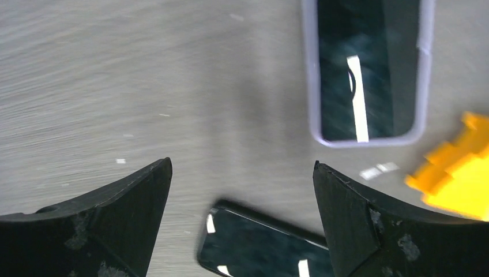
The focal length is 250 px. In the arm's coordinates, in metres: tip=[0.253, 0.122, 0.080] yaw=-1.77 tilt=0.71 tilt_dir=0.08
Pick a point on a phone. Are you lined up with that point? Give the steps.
Phone: pixel (369, 37)
Where the gripper would land if lowered vertically: (260, 143)
Error right in the image: about 0.077 m
Error up in the image: about 0.081 m
Image right, in the arm's axes = (cos(yaw), sin(yaw)) = (cos(-1.77), sin(-1.77)) = (-0.198, -0.980)
Image up, in the arm's axes = (-sin(yaw), cos(yaw)) = (0.980, -0.198)
Move = error right * image right + error up * image up = 0.077 * (-0.198, -0.980) + 0.081 * (0.980, -0.198) = (0.064, -0.091) m
Target = tip + move = (0.253, 0.122) + (0.064, -0.091) = (0.317, 0.031) m
Distance to move = sqrt(0.064^2 + (-0.091)^2) = 0.111 m
Lined up (within 0.02 m)? 0.111 >= 0.02, so no
